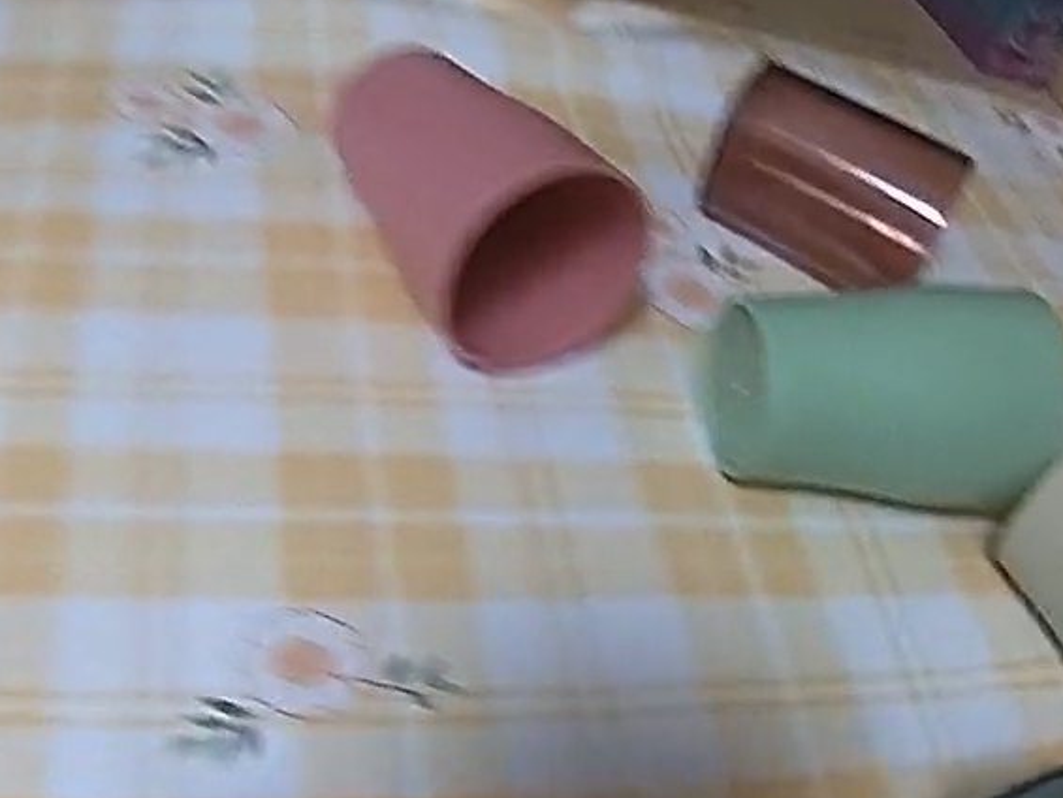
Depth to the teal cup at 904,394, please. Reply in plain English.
Around 30.8 cm.
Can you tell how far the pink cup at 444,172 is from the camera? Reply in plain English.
32.8 cm or so.
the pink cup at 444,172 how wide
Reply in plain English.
6.4 cm
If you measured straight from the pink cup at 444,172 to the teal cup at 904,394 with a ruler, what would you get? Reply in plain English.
~14.8 cm
